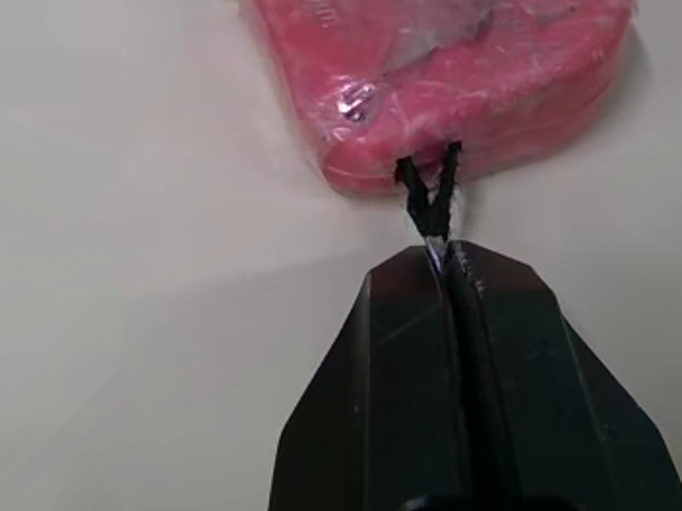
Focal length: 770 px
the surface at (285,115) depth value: 11.6cm.
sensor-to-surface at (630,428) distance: 6.6cm.
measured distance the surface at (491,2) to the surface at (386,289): 4.8cm.
